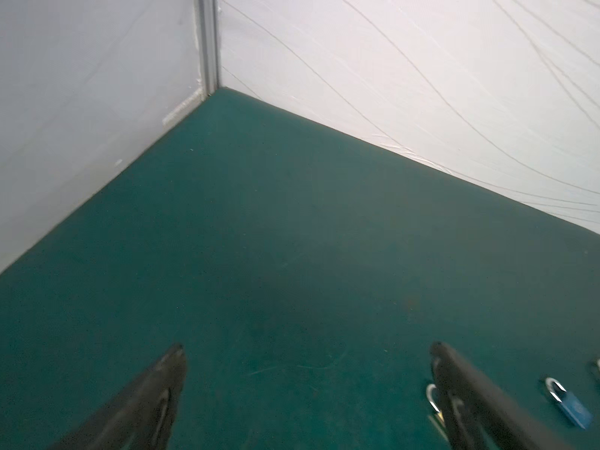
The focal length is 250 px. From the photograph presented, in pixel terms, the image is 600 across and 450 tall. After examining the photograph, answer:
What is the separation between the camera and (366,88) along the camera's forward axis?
44.6 centimetres

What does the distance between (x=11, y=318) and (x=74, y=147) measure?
0.179m

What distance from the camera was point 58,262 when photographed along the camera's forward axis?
26.8cm

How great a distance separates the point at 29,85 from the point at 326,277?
0.354 m

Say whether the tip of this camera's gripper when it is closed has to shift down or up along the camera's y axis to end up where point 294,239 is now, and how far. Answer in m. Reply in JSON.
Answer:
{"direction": "up", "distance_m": 0.030}

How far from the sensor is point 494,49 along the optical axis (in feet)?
1.158

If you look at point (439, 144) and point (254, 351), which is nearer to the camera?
point (254, 351)

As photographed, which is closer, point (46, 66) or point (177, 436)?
point (177, 436)

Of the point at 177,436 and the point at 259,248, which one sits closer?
the point at 177,436

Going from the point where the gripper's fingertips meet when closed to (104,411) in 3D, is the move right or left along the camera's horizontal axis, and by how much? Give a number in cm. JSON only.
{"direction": "left", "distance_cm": 5.1}

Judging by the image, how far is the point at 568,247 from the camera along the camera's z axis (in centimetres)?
43.6

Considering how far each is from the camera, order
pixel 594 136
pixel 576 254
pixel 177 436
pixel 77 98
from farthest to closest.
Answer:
pixel 576 254
pixel 594 136
pixel 77 98
pixel 177 436

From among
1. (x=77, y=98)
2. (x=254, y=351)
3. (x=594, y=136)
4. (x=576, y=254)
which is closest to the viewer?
(x=254, y=351)

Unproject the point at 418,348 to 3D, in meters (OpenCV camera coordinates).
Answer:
(0.134, 0.129, 0.284)

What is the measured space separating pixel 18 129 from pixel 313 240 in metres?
0.323

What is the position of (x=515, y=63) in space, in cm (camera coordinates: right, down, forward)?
(32.0, -22.4, 35.6)

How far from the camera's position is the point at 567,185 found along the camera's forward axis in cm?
45.0

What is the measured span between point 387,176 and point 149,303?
0.397m

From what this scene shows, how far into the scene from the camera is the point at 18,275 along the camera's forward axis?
255 mm

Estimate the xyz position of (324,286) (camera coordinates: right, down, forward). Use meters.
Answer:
(0.029, 0.069, 0.306)

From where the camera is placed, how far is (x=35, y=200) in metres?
0.286

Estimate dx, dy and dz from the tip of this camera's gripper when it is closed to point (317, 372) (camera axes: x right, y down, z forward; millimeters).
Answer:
(15, 88, 156)

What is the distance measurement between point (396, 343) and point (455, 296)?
0.117 metres

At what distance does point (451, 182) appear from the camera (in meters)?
0.480

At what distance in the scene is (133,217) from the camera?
31.3cm

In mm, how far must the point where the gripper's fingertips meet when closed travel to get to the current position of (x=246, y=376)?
174

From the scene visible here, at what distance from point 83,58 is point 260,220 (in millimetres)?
259
